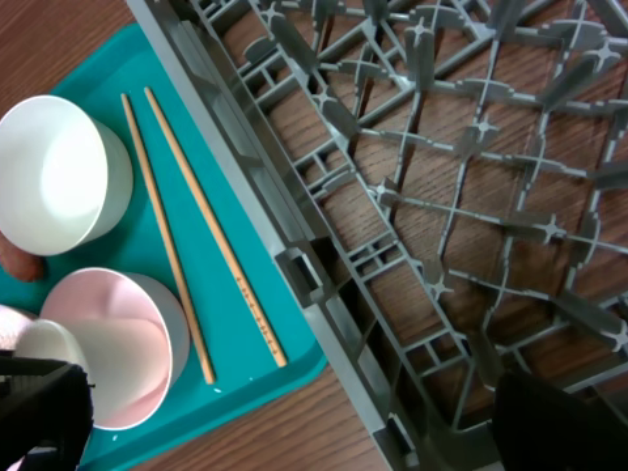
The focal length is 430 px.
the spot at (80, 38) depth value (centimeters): 35
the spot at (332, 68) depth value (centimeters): 28
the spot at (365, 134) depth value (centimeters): 29
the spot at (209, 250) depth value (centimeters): 33
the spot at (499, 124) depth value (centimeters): 27
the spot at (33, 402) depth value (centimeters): 7
